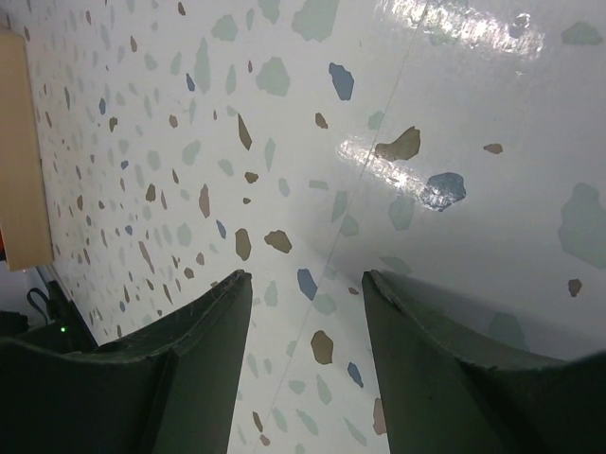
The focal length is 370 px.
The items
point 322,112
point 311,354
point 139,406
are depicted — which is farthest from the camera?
point 311,354

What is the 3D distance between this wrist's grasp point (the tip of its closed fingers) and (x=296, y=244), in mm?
31

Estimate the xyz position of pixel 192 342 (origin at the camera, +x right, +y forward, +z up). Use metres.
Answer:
(-0.025, 0.078, -0.023)

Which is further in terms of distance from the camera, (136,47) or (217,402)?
(136,47)

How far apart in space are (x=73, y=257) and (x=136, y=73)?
1.059ft

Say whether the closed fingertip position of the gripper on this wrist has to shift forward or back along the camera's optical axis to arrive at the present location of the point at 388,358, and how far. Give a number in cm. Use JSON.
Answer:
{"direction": "back", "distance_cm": 4.1}

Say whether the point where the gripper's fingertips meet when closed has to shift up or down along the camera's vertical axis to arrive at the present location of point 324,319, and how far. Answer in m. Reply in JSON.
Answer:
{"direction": "down", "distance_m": 0.023}

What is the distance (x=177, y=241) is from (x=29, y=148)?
0.352 metres

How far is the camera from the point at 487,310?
0.121 metres

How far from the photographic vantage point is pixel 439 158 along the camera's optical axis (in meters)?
0.121

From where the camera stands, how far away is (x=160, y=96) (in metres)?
0.234

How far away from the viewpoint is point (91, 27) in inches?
11.16

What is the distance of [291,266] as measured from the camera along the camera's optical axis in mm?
184

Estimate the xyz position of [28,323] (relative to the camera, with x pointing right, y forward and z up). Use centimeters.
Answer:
(-44.0, 57.5, -14.1)

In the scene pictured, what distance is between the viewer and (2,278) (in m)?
0.557

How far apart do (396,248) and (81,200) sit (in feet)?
1.239

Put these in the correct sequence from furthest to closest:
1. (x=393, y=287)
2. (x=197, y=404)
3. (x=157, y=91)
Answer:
(x=157, y=91)
(x=393, y=287)
(x=197, y=404)

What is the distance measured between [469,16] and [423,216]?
0.061 meters

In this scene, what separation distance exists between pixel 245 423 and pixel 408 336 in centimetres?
20.8

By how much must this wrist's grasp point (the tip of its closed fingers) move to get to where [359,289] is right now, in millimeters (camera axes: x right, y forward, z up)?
(22, 7, -6)

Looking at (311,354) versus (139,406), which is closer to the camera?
(139,406)

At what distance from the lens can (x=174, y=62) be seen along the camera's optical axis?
0.215 m

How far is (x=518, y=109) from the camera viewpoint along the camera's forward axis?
0.336 feet

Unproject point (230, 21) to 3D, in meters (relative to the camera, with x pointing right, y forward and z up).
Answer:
(-0.038, 0.175, 0.100)

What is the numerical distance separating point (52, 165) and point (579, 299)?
0.528m

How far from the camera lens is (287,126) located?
6.47 inches

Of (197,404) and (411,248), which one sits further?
(411,248)
